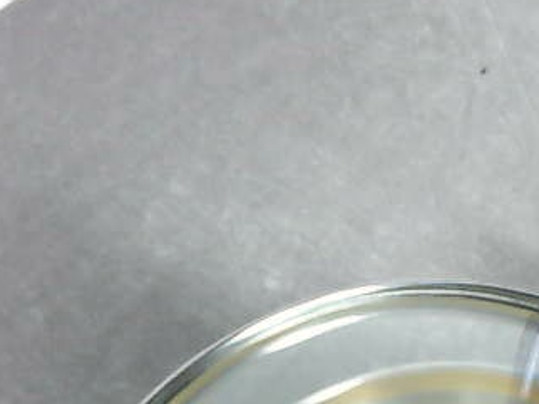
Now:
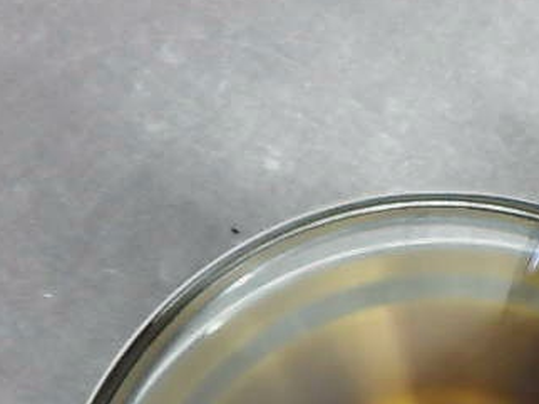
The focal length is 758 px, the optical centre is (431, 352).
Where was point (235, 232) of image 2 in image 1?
hidden
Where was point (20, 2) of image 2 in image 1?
[40, 141]
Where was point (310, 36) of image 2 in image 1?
[305, 169]
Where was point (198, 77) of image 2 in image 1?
[204, 207]
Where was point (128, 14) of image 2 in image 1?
[139, 151]
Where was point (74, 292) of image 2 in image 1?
out of view
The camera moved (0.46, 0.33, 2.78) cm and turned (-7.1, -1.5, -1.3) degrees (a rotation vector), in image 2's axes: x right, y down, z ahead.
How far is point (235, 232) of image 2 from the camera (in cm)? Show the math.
In image 1: hidden, so can't triangulate
Depth by eye ≈ 35.0 cm
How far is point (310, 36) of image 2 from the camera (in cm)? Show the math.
In image 1: (305, 169)
Lens distortion: small
Corrected for the turn = (305, 169) rotated by (7.1, 1.5, 1.3) degrees = (326, 64)
Disparity in y = 64 - 36 = 28 px
Pixels from centre = 64 - 352 = -288 px
Depth = (focal length × move down - pixels from centre × move ahead) / disparity = (758 × 0.33 - (-288) × 2.78) / 28 = (250.14 - (-800.64)) / 28 = 1050.78 / 28 = 37.5 cm
